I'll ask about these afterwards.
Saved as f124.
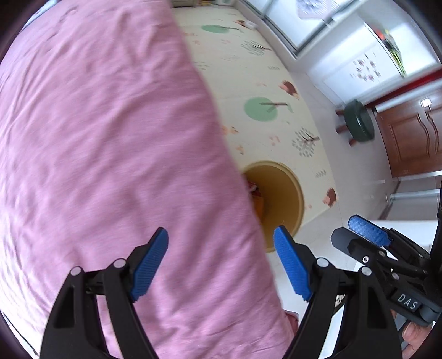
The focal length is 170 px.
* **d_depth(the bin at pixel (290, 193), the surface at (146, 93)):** 37.9 cm
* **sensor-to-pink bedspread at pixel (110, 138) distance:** 16.0 cm
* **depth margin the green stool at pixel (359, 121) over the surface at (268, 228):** 18.6 cm
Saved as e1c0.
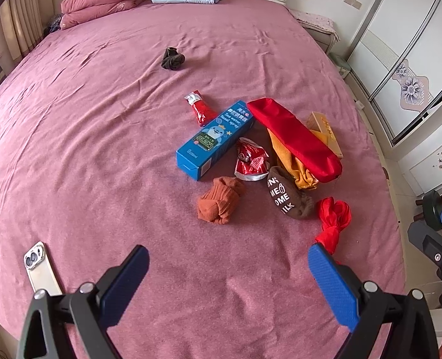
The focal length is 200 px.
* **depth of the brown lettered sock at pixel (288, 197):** 29.4 cm
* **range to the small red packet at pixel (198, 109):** 36.5 cm
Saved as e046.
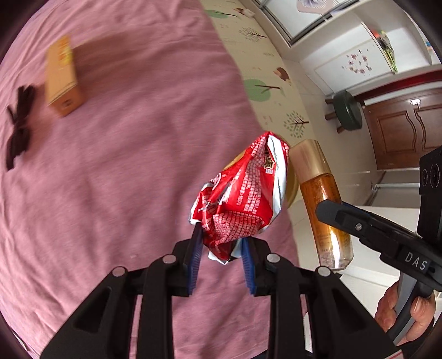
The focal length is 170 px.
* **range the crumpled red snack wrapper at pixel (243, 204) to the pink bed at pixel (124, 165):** 11.9 cm
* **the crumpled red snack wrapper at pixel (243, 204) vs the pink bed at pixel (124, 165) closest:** the crumpled red snack wrapper
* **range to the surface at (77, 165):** 12.1 cm
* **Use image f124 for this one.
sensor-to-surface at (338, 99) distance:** 98.2 cm
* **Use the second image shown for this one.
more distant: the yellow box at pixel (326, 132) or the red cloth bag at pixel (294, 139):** the yellow box
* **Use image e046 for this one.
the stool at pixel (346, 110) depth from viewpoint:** 88.6 cm
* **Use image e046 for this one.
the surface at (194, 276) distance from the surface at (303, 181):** 11.5 cm
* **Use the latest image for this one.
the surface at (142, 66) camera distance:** 14.7 cm
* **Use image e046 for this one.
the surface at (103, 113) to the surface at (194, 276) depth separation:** 5.5 cm
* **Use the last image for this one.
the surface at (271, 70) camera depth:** 87.6 cm
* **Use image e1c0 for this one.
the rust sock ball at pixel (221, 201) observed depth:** 25.8 cm
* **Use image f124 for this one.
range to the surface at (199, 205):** 18.5 cm
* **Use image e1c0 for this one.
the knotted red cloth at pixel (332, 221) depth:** 27.2 cm
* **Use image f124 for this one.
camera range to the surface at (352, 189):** 101.9 cm
